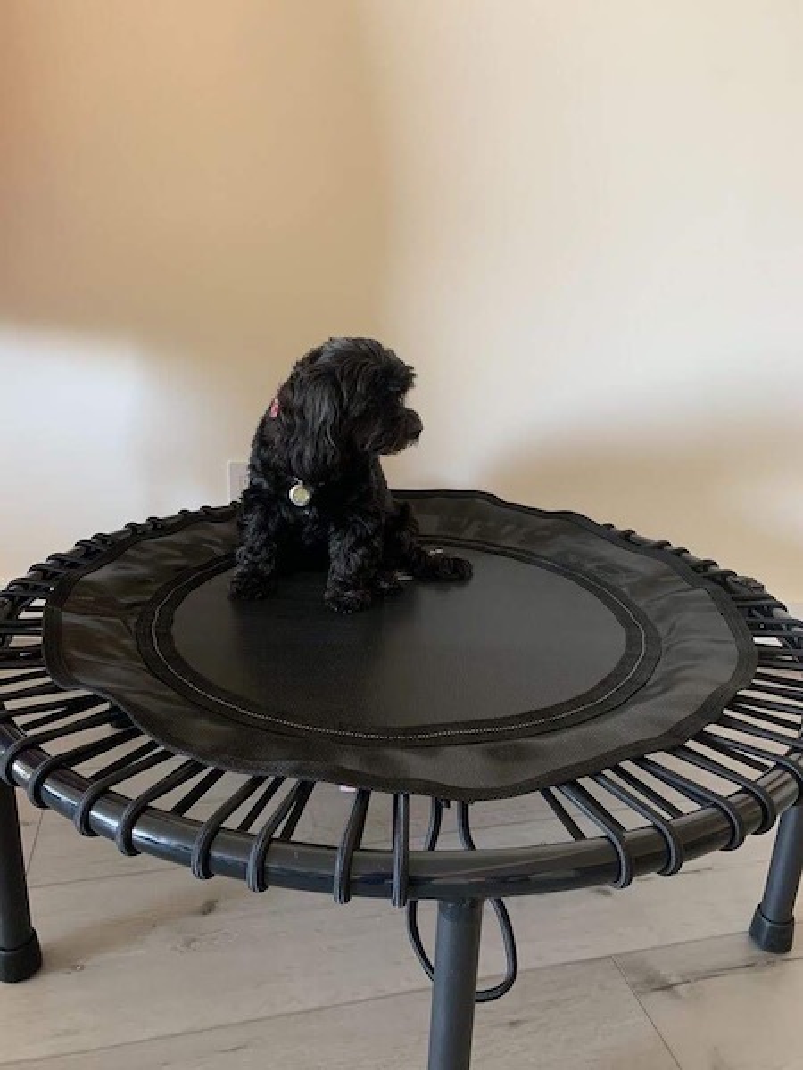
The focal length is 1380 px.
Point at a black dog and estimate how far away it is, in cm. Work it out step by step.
Location: (334, 482)
Opposite edges: (327, 603), (345, 339)
Apparent size = √((345 − 327)² + (603 − 339)²) = 265 px
Physical size ≈ 34.1 cm
Depth = focal length × physical size ÷ apparent size = 1380 × 34.1 ÷ 265 = 177.6 cm
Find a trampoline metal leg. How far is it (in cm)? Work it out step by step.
Location: (455, 983)
Opposite edges: (448, 1069), (461, 901)
Apparent size = √((461 − 448)² + (1069 − 901)²) = 169 px
Physical size ≈ 16.5 cm
Depth = focal length × physical size ÷ apparent size = 1380 × 16.5 ÷ 169 = 134.7 cm
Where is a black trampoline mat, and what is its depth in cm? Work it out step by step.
Location: (409, 658)
Opposite edges: (45, 653), (752, 658)
Apparent size = √((752 − 45)² + (658 − 653)²) = 707 px
Physical size ≈ 86.2 cm
Depth = focal length × physical size ÷ apparent size = 1380 × 86.2 ÷ 707 = 168.3 cm
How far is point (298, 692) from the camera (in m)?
1.601
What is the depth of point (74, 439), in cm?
219.6
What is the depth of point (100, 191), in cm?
204.2
